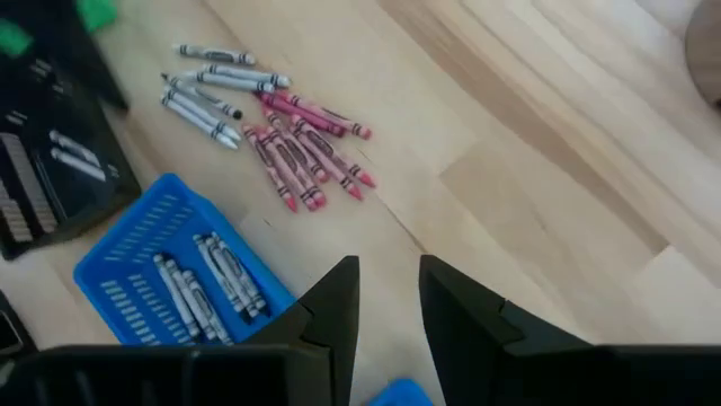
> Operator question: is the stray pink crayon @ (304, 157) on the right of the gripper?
Nope.
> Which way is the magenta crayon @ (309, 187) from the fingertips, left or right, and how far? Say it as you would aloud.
Left by five centimetres.
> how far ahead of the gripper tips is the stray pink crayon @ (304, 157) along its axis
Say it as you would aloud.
Twenty-one centimetres.
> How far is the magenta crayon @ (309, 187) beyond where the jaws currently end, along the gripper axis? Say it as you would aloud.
Twenty centimetres.
